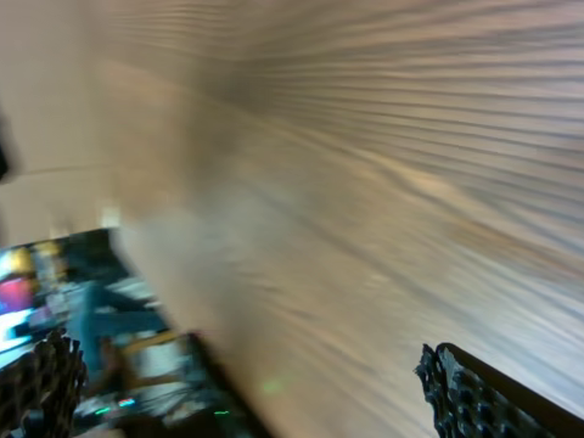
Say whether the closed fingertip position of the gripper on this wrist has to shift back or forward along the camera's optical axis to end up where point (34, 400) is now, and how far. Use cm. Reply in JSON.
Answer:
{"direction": "back", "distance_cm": 2.7}

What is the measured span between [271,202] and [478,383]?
0.307 m

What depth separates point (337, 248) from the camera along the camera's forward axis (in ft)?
1.052

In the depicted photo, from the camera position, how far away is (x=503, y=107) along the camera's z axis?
206 mm

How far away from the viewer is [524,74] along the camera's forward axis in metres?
0.196

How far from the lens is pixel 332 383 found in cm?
36.2

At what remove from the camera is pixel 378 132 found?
267mm

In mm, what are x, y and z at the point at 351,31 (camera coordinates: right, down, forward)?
(39, -125, 266)

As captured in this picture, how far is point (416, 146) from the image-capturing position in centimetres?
24.8

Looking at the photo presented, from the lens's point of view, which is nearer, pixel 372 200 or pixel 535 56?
pixel 535 56

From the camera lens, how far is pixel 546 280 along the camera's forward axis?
20.9 cm

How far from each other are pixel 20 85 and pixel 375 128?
708mm

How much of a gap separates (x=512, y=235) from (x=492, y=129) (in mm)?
57

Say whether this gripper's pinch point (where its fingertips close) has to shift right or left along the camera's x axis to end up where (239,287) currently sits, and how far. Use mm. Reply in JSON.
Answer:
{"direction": "left", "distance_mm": 55}

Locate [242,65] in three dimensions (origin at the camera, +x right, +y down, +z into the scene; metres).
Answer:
(-0.047, -0.144, 0.366)

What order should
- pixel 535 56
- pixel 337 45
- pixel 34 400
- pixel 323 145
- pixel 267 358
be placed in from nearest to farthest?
pixel 34 400, pixel 535 56, pixel 337 45, pixel 323 145, pixel 267 358

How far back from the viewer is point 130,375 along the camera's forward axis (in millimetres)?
1867

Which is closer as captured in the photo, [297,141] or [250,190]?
[297,141]

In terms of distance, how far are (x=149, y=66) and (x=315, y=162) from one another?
35.0 cm

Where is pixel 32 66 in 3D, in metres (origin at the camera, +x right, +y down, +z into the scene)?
(-0.474, -0.279, 0.678)

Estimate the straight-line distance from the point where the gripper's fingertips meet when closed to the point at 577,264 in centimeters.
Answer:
17.6

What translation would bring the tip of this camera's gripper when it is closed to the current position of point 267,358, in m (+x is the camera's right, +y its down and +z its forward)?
(-0.021, 0.123, 0.352)

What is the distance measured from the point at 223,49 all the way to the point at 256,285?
247mm

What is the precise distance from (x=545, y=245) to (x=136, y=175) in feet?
2.025

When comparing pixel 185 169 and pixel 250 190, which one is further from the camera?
pixel 185 169

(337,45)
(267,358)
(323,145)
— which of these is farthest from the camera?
(267,358)

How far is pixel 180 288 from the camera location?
0.615m
